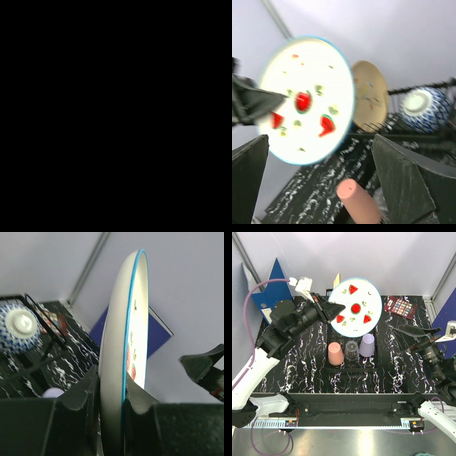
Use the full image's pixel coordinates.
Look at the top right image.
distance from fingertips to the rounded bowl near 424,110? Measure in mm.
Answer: around 344 mm
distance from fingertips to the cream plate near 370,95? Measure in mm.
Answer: around 429 mm
